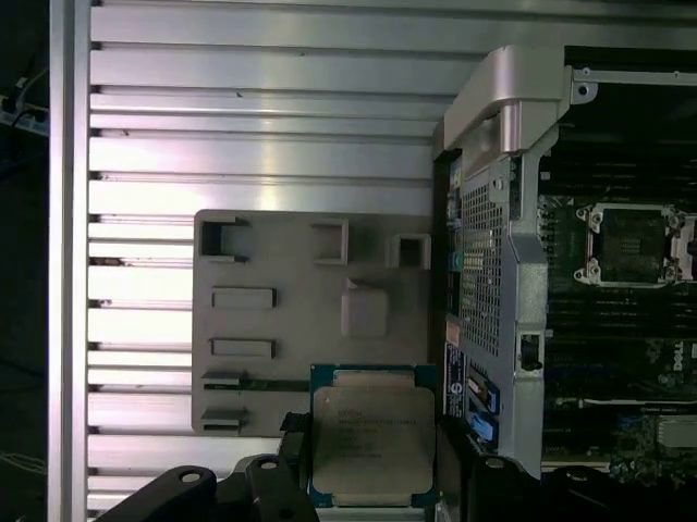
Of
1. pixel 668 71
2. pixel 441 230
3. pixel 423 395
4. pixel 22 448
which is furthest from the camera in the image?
pixel 22 448

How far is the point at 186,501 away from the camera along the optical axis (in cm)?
9.2

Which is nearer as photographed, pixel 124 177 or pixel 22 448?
pixel 124 177

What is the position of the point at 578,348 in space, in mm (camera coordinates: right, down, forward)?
(210, 75, 389)

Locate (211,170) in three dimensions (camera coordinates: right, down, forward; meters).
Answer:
(-0.125, -0.088, 0.394)

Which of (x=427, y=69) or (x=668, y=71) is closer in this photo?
(x=668, y=71)

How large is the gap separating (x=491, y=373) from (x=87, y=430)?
36.9 cm

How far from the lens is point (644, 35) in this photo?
0.40 meters

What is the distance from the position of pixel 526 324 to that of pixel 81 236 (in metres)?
0.38

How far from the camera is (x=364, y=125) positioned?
1.298ft

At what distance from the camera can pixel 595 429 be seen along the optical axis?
15.23 inches

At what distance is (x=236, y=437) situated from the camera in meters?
0.40

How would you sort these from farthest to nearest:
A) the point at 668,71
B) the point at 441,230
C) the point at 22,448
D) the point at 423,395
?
the point at 22,448
the point at 441,230
the point at 668,71
the point at 423,395

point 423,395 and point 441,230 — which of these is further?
point 441,230

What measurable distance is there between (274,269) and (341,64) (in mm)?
197

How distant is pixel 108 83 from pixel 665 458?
0.62 meters

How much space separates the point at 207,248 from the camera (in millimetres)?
363

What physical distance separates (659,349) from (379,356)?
258mm

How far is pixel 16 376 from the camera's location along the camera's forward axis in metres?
1.17

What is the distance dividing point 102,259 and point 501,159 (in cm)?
35.5

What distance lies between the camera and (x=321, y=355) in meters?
0.40

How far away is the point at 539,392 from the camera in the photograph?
235mm

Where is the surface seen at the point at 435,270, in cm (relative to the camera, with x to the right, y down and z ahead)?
(7.8, 0.4, 38.8)
